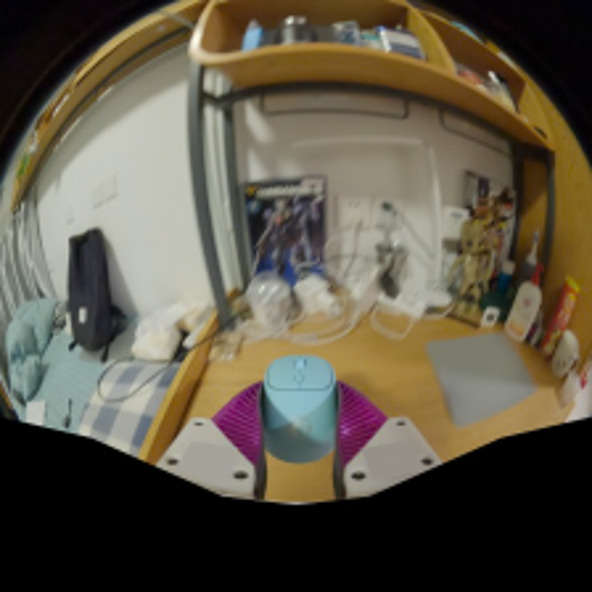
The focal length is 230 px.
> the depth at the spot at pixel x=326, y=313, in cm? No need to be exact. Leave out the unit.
53
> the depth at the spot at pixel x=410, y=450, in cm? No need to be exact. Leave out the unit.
7
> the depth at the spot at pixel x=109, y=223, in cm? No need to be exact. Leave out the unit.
62
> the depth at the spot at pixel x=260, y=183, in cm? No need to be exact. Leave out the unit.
47
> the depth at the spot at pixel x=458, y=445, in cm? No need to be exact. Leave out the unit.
22
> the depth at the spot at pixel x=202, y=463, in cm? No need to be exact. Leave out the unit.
7
